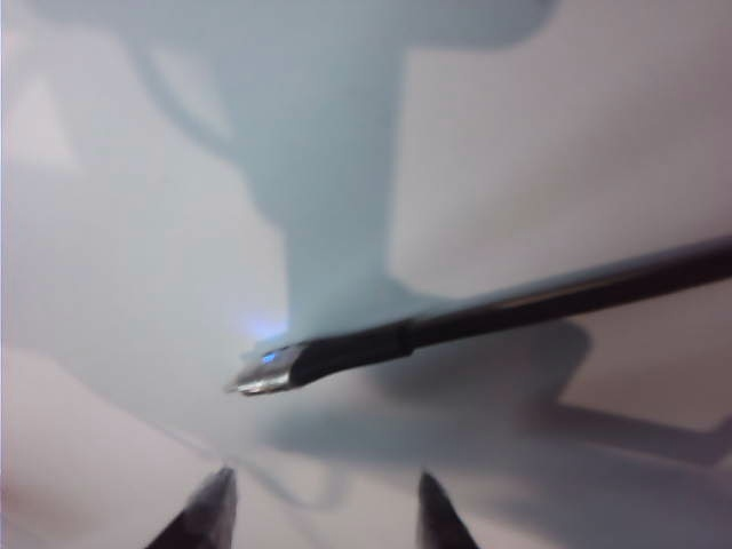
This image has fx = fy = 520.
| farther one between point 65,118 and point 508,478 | point 508,478 |
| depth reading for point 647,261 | 7.9 centimetres |
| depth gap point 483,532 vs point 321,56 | 10.2 centimetres |
